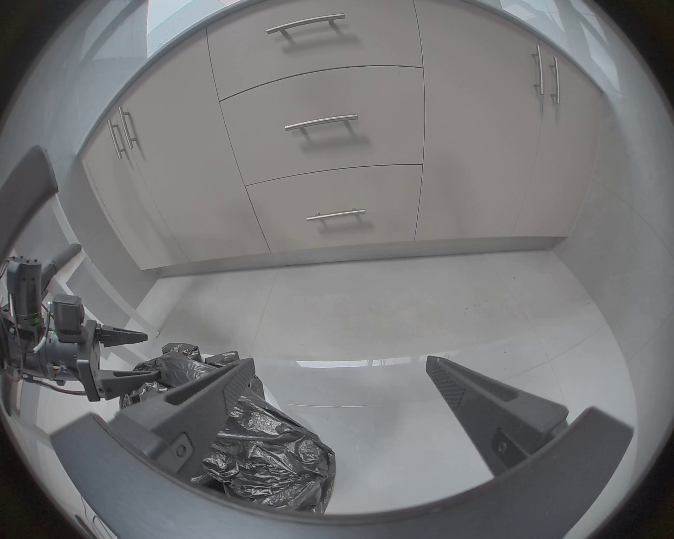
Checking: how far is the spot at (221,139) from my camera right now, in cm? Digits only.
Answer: 33.5
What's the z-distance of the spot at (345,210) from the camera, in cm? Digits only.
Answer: 46.6
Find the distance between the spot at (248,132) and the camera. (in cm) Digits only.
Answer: 33.1
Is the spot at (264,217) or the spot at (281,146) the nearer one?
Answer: spot at (281,146)
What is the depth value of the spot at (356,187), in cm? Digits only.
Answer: 42.3
